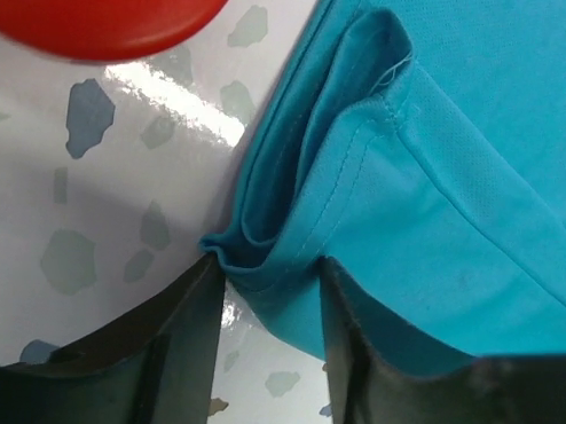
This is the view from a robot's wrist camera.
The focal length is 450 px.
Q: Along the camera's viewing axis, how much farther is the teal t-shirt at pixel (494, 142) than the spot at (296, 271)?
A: 5.3 cm.
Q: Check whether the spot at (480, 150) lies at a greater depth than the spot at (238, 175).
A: Yep.
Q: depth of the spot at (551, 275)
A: 23.0 cm.
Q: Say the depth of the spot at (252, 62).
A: 14.2 cm.
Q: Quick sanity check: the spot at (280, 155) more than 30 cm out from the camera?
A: Nope.
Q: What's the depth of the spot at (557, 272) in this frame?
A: 23.3 cm.
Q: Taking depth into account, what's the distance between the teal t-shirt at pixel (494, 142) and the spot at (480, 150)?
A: 2.7 cm.
